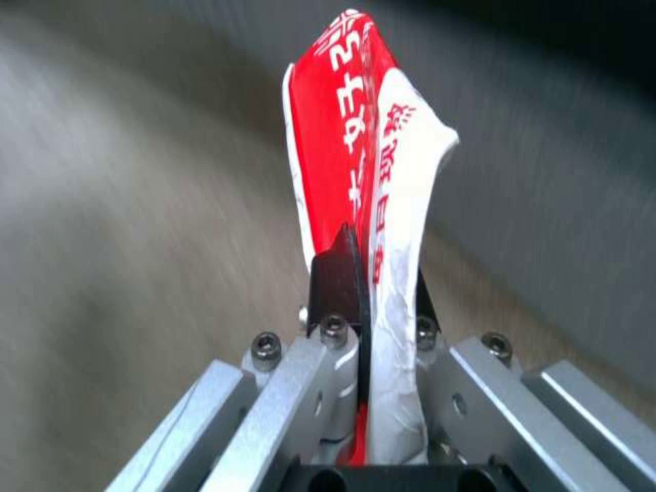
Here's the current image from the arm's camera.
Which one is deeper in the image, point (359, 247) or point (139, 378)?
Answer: point (139, 378)
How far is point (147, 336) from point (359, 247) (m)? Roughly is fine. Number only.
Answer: 0.39
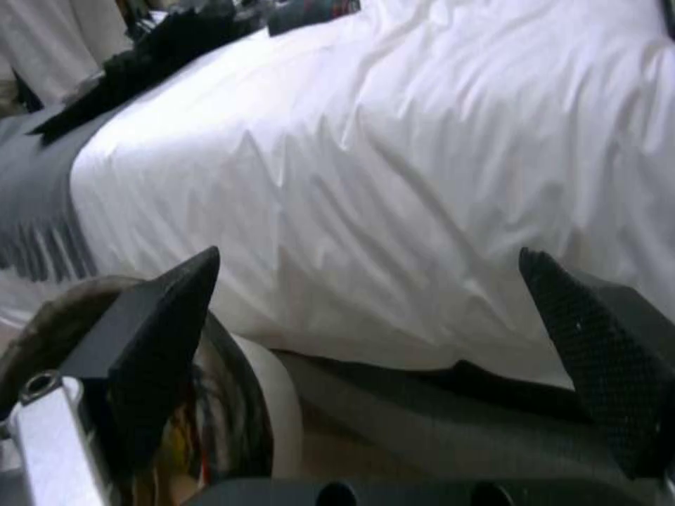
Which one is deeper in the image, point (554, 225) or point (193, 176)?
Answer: point (193, 176)
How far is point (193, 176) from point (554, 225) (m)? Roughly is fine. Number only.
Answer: 0.36
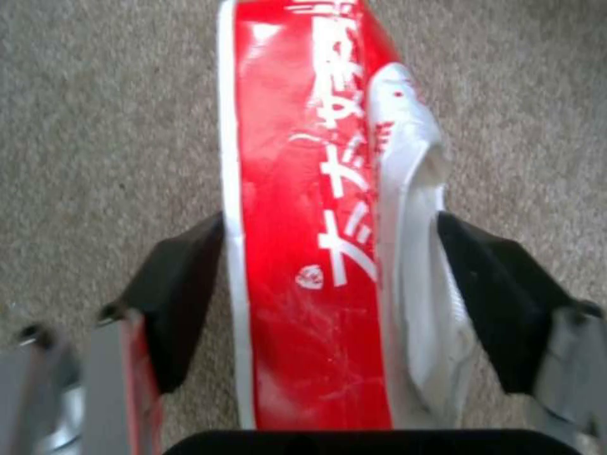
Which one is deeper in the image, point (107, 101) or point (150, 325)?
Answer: point (107, 101)
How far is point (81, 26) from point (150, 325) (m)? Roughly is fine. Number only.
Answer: 0.15
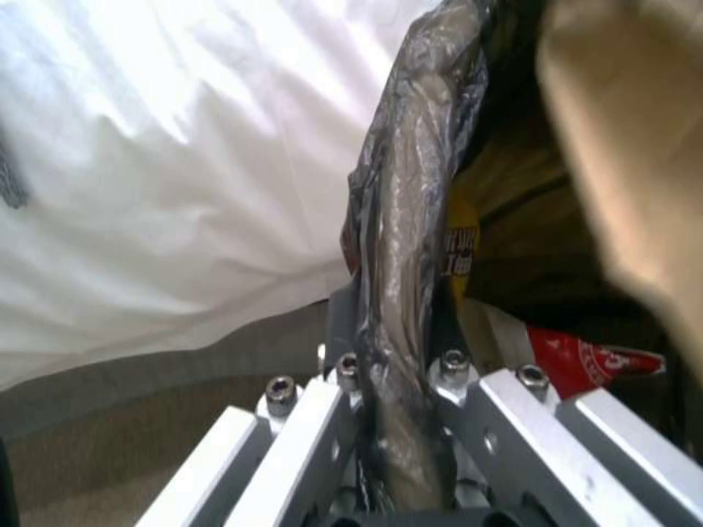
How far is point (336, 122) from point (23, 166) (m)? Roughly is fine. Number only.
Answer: 0.23
